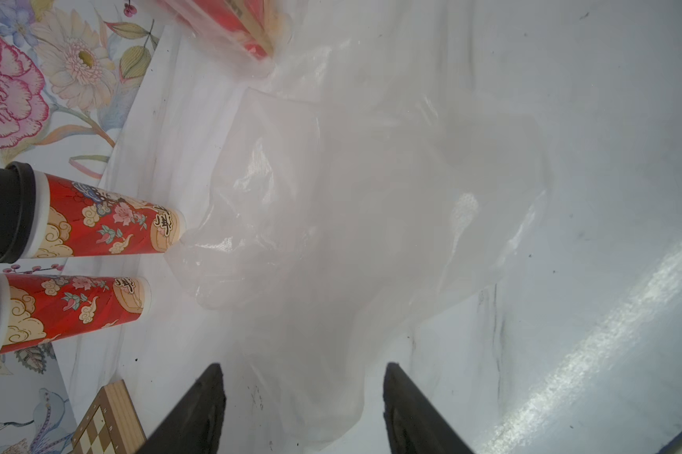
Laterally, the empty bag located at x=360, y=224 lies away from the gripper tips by 5.3 centimetres right.
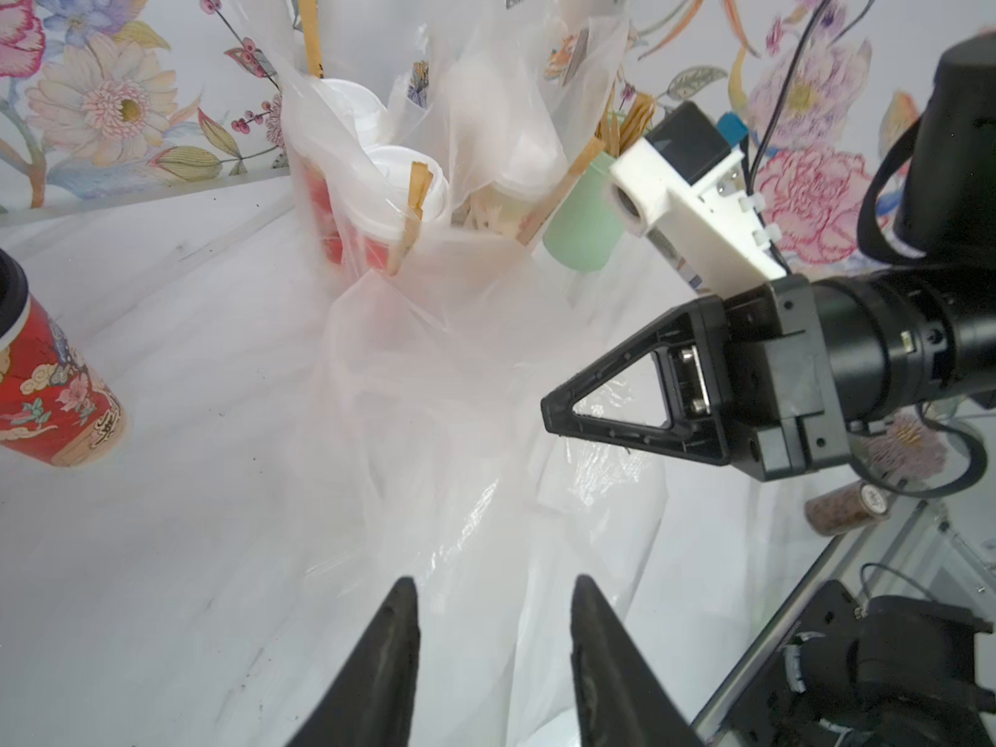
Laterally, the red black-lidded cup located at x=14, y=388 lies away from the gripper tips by 28.4 centimetres left.
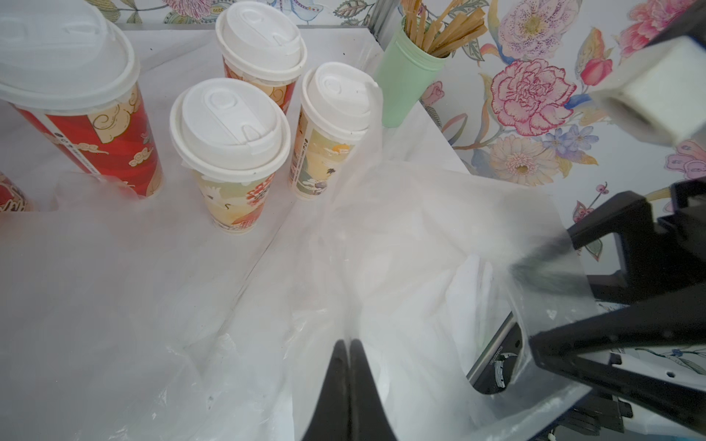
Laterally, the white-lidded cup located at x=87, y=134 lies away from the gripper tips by 20.5 centimetres left.
